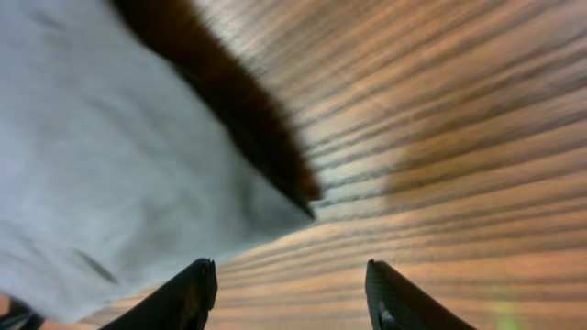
The pale blue-grey garment seen at (135, 196) — how far ahead of the fingertips along the approach axis? Answer in a sentence. -> For the fingertips to be even with the pale blue-grey garment seen at (135, 196), the arm must advance 4.6 cm.
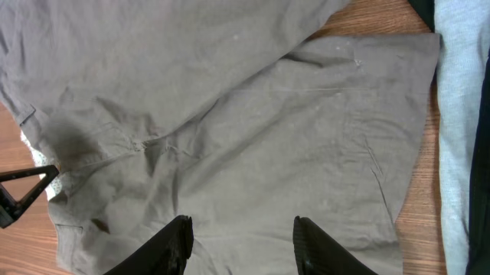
The pale blue-grey garment seen at (462, 16) — how far ahead of the fingertips along the approach axis? Answer in a sentence. -> For the fingertips to be even with the pale blue-grey garment seen at (462, 16), the arm must advance 12.1 cm.
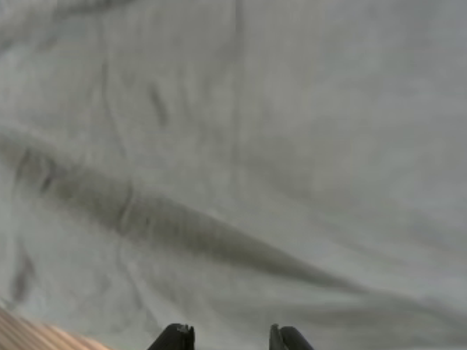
The pale blue-grey garment seen at (230, 131) — how far ahead of the fingertips along the approach axis? Answer in a sentence. -> For the fingertips to be even with the pale blue-grey garment seen at (230, 131), the arm must advance 13.8 cm.
